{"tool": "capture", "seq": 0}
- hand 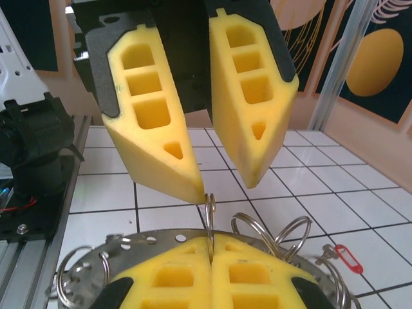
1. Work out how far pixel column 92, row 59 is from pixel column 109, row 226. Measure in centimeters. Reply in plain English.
The distance from pixel column 92, row 59 to pixel column 109, row 226 is 32.3 cm.
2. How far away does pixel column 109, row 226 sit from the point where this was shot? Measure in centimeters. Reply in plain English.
The distance between the lens and pixel column 109, row 226 is 36.7 cm.
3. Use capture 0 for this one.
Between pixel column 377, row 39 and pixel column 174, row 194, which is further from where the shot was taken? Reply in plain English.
Of the pair pixel column 174, row 194 and pixel column 377, row 39, the one farther out is pixel column 377, row 39.
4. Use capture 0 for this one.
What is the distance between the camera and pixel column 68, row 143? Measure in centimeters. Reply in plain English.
The camera depth at pixel column 68, row 143 is 36.6 cm.
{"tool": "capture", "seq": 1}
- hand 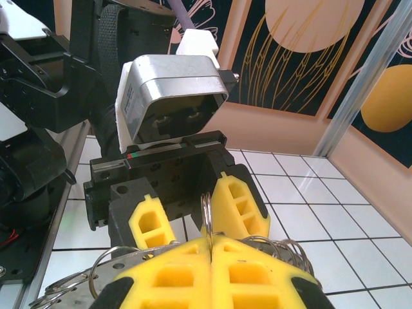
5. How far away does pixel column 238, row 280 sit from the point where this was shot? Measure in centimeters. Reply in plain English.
Measured from the camera, pixel column 238, row 280 is 7.1 cm away.
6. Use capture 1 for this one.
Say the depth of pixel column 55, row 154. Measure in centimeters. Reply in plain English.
Pixel column 55, row 154 sits 33.2 cm from the camera.
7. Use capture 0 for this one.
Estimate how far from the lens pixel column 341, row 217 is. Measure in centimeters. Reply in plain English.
In camera coordinates, pixel column 341, row 217 has a depth of 46.4 cm.
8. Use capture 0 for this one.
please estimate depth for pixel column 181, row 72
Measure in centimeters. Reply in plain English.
The range from the camera to pixel column 181, row 72 is 13.7 cm.
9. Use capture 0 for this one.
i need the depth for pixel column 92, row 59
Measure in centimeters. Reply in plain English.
The camera sees pixel column 92, row 59 at a depth of 9.0 cm.
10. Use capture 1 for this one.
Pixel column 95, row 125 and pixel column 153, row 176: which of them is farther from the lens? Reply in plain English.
Between pixel column 95, row 125 and pixel column 153, row 176, the more distant from the lens is pixel column 95, row 125.
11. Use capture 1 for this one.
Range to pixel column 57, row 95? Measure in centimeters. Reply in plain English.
The camera sees pixel column 57, row 95 at a depth of 19.9 cm.
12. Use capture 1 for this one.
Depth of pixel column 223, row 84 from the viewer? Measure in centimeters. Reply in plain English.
In camera coordinates, pixel column 223, row 84 has a depth of 12.1 cm.
